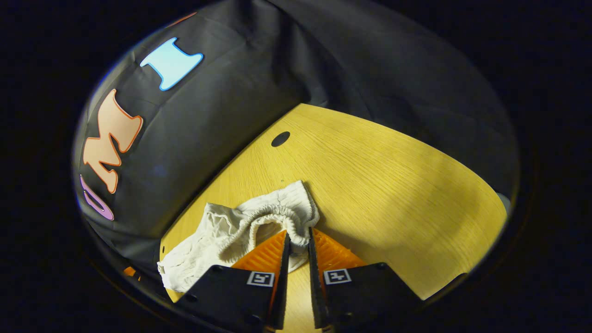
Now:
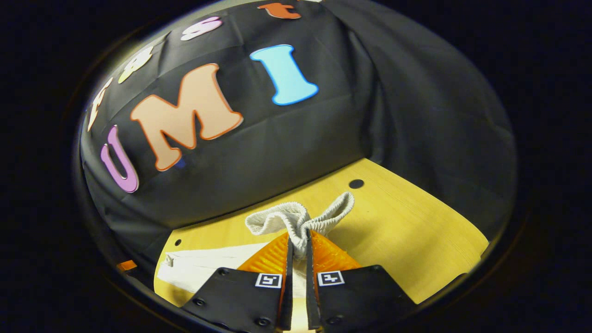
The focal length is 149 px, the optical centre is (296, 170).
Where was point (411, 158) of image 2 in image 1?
[371, 94]
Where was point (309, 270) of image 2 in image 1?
on the gripper
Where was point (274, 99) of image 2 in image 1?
[161, 86]
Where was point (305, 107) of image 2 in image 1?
[192, 79]
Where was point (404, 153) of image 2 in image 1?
[359, 89]
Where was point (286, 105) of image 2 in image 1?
[173, 86]
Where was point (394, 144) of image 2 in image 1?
[339, 80]
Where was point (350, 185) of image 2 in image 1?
[273, 142]
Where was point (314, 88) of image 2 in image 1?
[199, 56]
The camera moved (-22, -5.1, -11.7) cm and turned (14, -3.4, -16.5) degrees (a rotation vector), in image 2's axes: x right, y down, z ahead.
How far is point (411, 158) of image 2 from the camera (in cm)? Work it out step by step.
Match in image 1: (371, 94)
Lens distortion: too large to triangulate
Depth ≈ 62.1 cm
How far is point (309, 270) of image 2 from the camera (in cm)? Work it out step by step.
Match in image 1: it moves with the camera, so can't triangulate
Depth ≈ 7.2 cm
